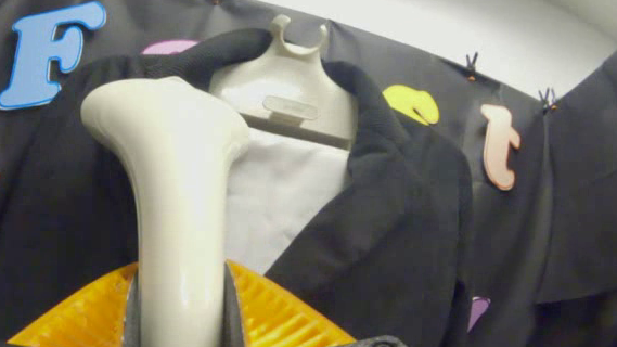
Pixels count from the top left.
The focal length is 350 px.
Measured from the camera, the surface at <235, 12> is 82.2 cm away.
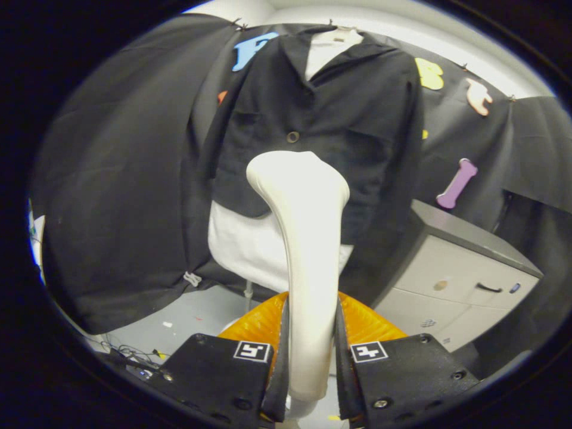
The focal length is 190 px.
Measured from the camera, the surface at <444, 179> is 63.7 cm away.
